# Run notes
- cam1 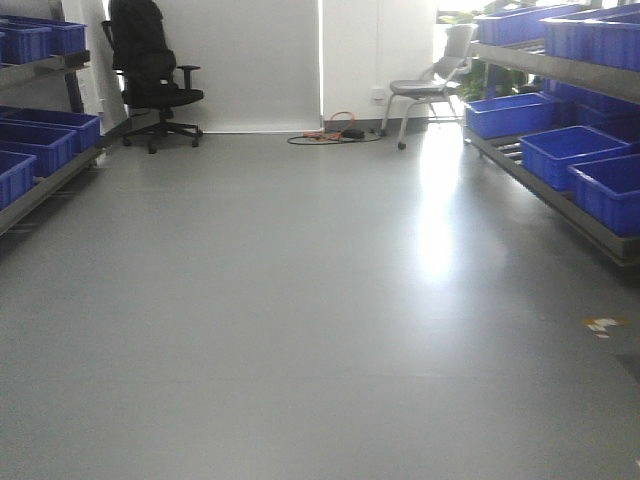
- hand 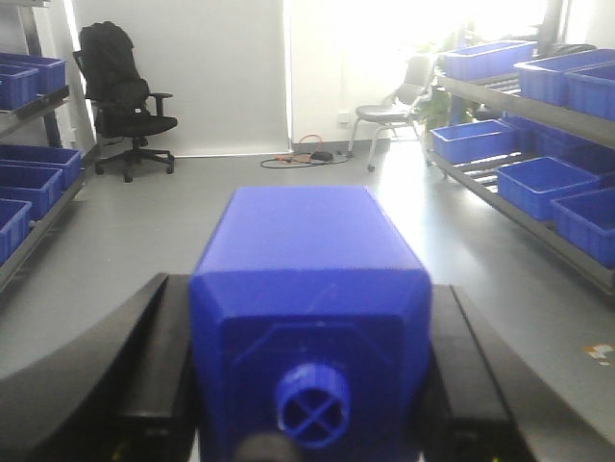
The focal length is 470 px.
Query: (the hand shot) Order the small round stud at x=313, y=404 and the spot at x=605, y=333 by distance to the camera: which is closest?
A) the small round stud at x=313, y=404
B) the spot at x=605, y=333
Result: A
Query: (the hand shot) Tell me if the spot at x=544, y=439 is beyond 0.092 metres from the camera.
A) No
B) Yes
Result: A
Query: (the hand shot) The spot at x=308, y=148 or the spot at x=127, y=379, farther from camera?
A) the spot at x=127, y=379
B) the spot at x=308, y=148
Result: B
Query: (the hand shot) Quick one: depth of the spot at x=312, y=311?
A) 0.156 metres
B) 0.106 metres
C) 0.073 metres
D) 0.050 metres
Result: C
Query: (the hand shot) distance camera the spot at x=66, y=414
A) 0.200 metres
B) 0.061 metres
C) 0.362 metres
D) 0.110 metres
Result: B
